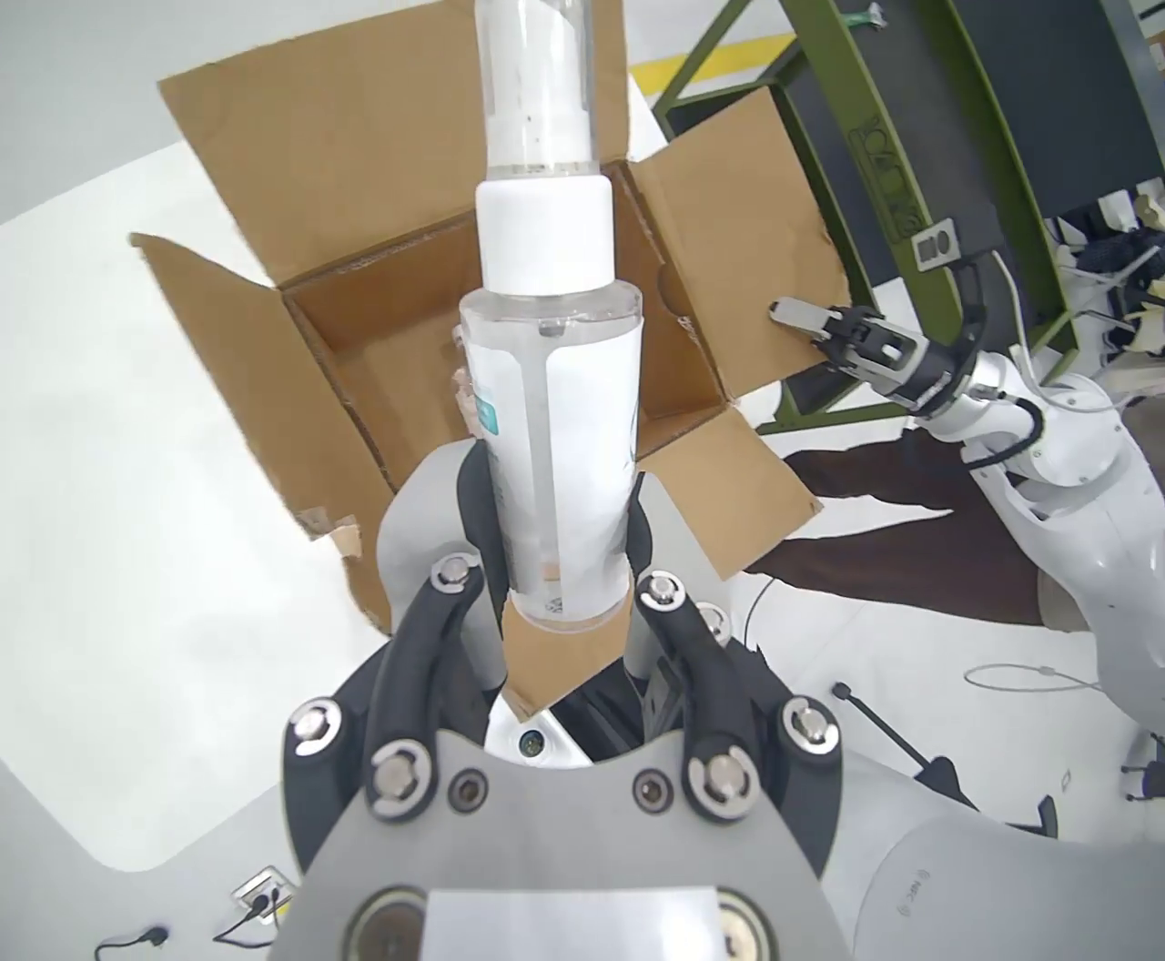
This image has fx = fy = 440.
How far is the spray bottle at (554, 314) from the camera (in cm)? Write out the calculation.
Actual size ≈ 3.9 cm
Endpoints: (459, 310), (643, 319)
Size in pixels = sqrt((643 - 459)^2 + (319 - 310)^2) = 184 px
Depth = focal length * actual size / size in pixels = 440 * 3.9 / 184 = 9.3 cm
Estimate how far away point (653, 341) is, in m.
0.438
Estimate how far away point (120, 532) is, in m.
0.381
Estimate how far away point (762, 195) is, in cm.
35.1
